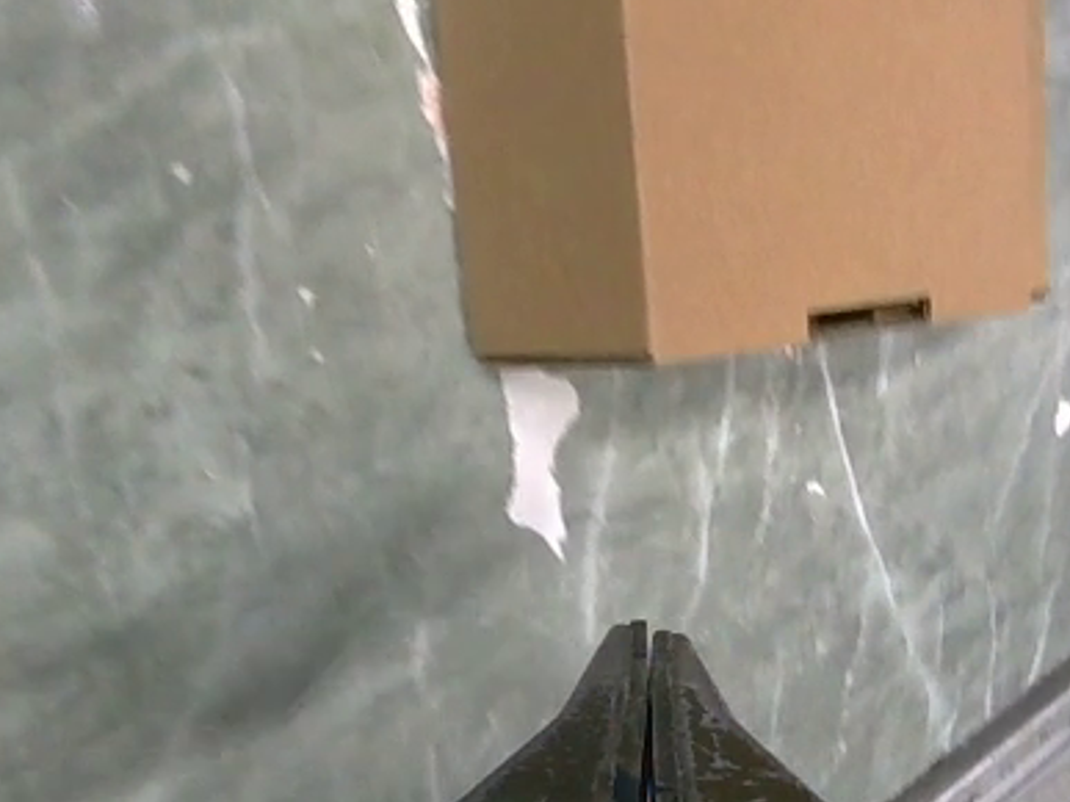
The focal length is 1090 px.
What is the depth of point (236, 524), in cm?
16.9
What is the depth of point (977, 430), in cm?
28.5
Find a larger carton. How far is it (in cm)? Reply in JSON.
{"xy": [747, 67], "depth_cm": 15.5}
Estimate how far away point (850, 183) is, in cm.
17.0
